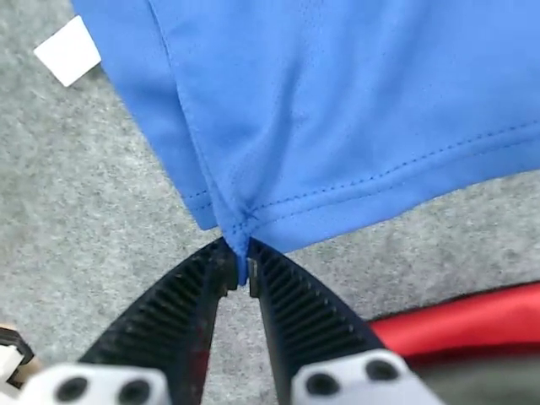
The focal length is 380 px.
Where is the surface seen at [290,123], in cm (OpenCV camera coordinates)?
(0.9, -2.6, 13.5)

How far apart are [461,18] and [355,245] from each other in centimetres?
9.2

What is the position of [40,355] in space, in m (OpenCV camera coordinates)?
(-0.123, 0.086, 0.209)

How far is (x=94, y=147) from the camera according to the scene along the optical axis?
0.489ft

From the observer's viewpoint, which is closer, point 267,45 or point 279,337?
point 279,337

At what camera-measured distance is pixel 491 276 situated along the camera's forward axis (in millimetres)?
170

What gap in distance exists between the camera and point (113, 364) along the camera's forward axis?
7.9cm

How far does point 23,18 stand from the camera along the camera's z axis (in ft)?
0.42

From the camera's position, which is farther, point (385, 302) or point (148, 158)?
point (385, 302)

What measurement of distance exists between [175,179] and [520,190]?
5.26 inches

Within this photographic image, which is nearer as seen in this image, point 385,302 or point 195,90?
point 195,90

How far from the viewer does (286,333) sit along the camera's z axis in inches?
3.62

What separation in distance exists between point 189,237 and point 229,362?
0.268 feet

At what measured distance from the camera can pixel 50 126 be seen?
146mm

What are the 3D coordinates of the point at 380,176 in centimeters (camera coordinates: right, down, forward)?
(4.3, -0.8, 14.1)

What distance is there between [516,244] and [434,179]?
5.6cm

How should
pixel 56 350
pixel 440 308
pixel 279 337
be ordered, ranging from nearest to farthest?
pixel 279 337, pixel 440 308, pixel 56 350

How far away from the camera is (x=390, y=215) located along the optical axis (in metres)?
0.15

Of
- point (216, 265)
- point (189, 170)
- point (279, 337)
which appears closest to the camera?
point (279, 337)

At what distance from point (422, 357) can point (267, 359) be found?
3.03 inches

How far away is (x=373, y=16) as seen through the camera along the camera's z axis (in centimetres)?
11.8

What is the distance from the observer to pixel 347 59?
125 millimetres

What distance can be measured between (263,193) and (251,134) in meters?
0.02
